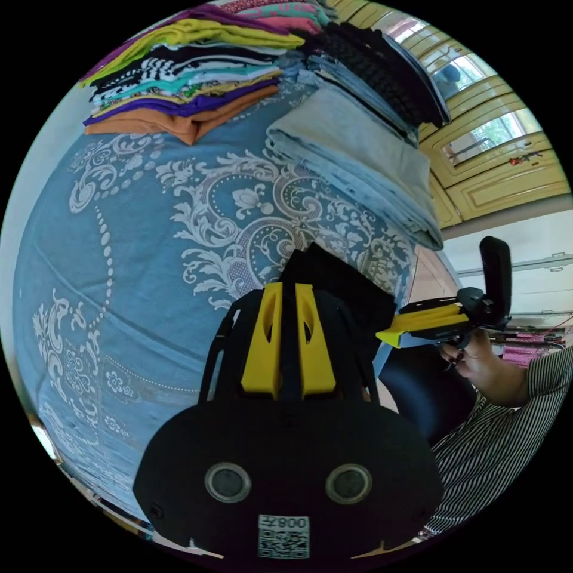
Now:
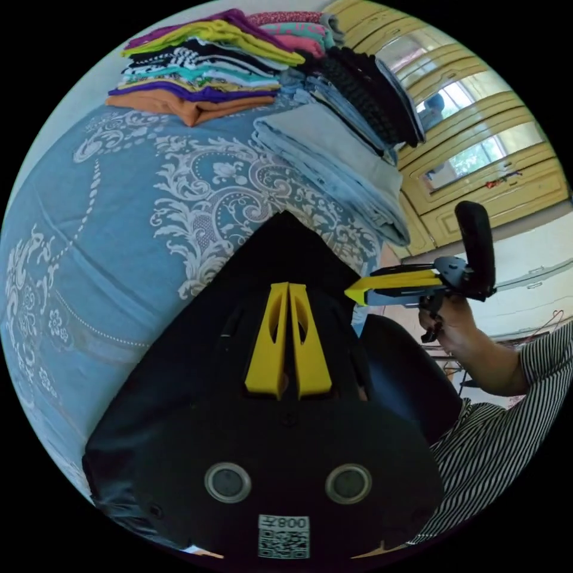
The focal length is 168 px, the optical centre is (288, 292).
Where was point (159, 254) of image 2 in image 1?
[204, 312]
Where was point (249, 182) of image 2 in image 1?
[276, 208]
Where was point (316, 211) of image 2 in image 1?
[349, 229]
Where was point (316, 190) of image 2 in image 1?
[346, 201]
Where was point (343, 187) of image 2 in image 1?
[376, 196]
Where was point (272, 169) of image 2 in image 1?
[297, 184]
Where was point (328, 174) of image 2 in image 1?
[359, 185]
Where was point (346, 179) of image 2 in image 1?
[379, 188]
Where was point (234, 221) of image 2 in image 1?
[271, 262]
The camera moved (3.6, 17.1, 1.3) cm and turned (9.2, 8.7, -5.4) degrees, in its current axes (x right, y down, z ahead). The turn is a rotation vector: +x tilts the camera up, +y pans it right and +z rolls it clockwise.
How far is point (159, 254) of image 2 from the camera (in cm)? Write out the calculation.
Same point in image 1: (204, 312)
Lens distortion: too large to triangulate
Estimated depth ~ 32.1 cm
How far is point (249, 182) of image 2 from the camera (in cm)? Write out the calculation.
Same point in image 1: (276, 208)
Lens distortion: too large to triangulate
Estimated depth ~ 43.3 cm
